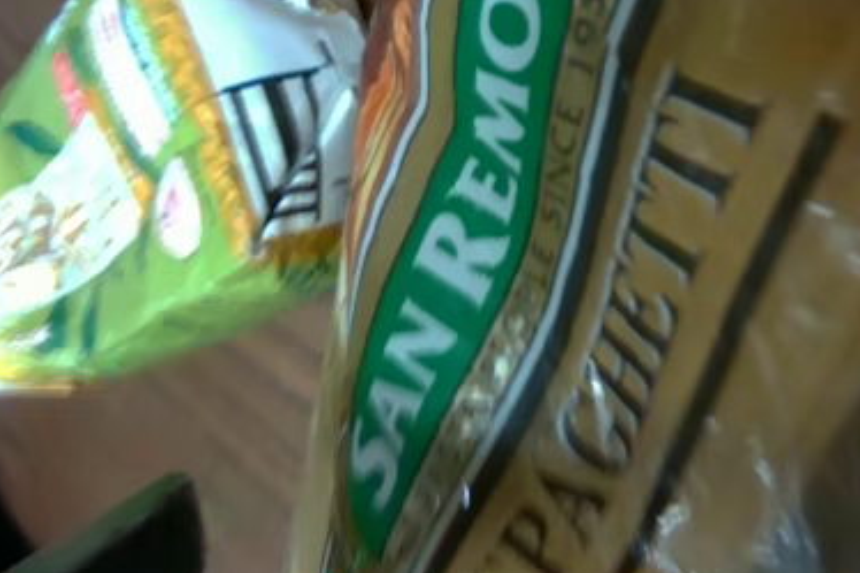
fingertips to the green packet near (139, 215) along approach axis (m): 0.04
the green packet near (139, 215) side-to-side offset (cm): 6 to the left
